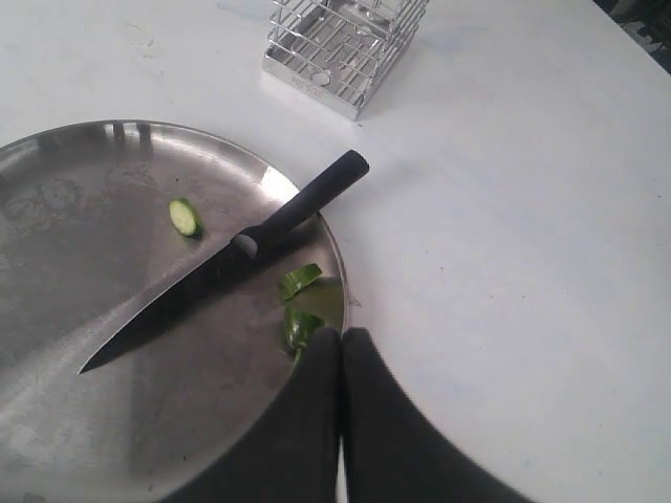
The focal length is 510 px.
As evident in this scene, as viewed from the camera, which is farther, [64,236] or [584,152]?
[584,152]

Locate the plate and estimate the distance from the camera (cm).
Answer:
(73, 157), 34.9 cm

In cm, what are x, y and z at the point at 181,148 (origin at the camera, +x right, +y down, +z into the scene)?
(-11.1, -5.8, 37.7)

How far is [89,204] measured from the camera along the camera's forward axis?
33.6 centimetres

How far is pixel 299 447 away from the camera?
7.2 centimetres

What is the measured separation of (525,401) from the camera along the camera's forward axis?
34.5 cm

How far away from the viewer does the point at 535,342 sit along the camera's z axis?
1.232 feet

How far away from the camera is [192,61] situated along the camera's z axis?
1.463ft

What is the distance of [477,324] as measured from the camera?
37.1cm

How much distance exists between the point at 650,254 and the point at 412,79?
275 mm

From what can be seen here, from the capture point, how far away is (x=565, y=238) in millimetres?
450

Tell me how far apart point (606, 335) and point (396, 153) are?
8.64 inches

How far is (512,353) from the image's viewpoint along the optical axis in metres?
0.365

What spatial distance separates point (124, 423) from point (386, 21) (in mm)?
456

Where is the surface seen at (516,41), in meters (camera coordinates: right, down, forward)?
(0.221, -0.227, 0.632)

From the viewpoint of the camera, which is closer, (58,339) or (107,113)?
(58,339)

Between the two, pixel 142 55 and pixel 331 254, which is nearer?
pixel 331 254

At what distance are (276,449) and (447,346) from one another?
0.978 feet
